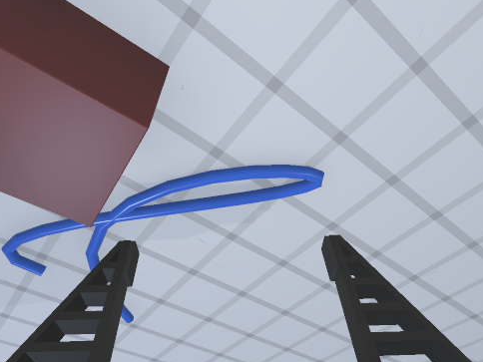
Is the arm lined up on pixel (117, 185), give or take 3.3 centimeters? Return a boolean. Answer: false
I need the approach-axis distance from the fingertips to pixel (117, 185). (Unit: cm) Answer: 4.3 centimeters
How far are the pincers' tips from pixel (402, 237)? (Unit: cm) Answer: 11.1 centimeters
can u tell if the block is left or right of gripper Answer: left
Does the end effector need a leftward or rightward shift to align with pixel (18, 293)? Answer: left
